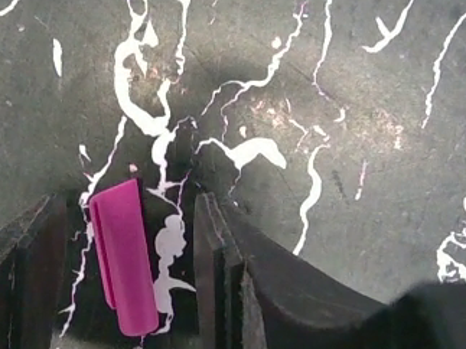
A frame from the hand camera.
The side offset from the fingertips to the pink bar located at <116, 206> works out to 4 millimetres left.
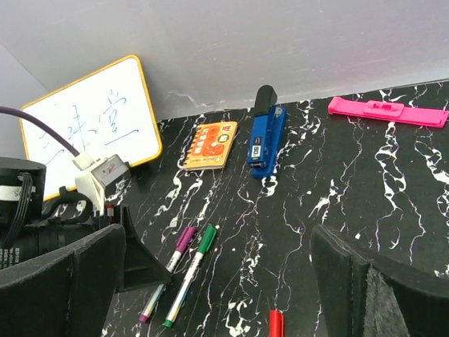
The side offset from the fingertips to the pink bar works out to 232 millimetres right.
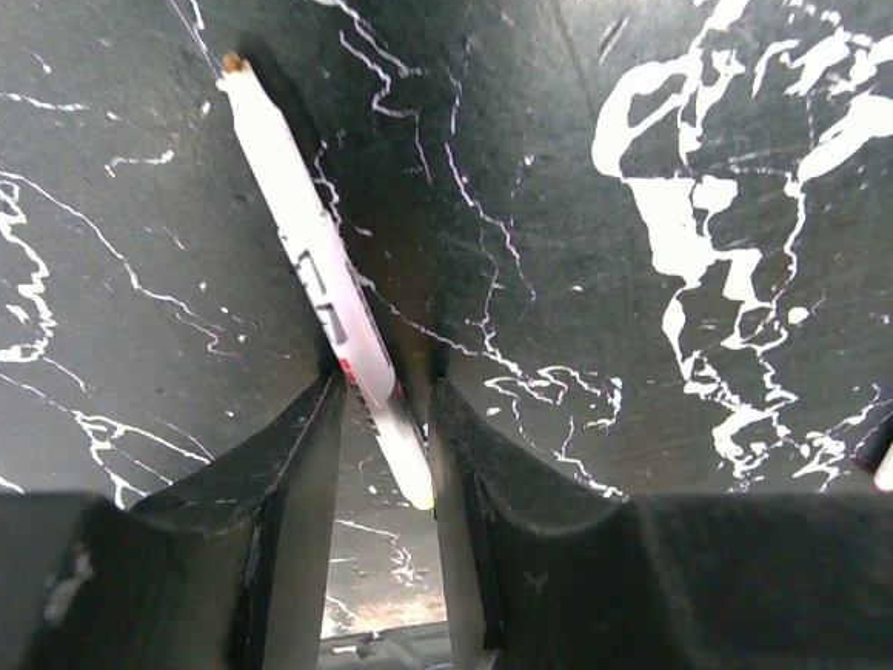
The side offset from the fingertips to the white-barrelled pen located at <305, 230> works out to 14 millimetres left.
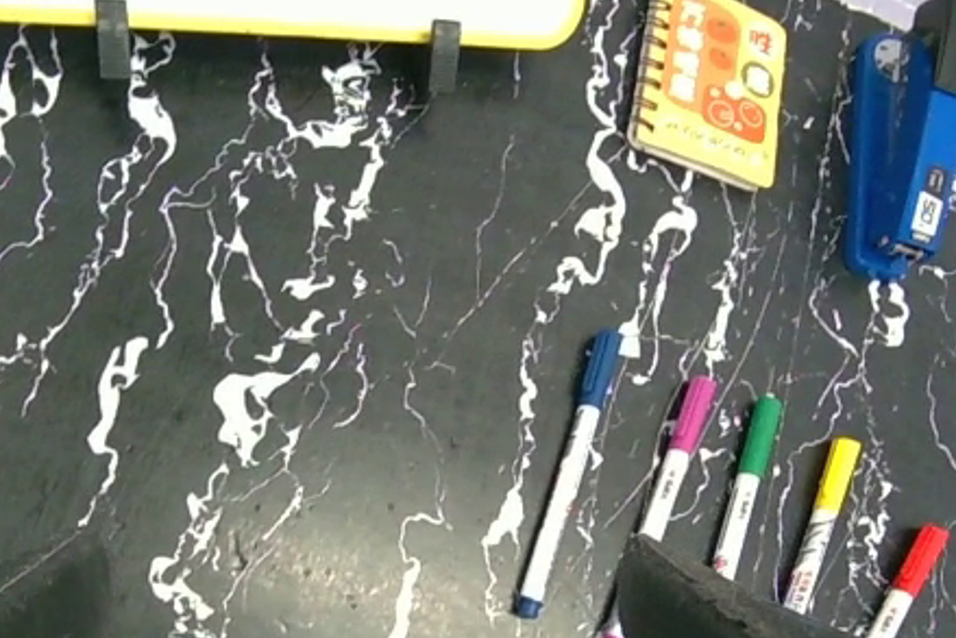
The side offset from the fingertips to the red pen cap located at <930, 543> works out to 274 millimetres right.
